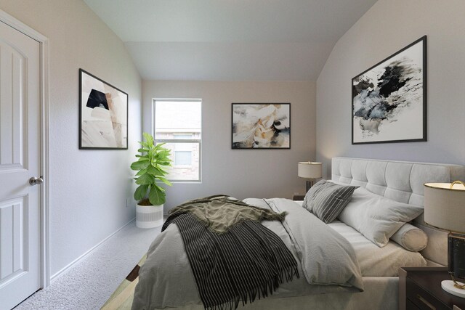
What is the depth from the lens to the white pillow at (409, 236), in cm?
153.4
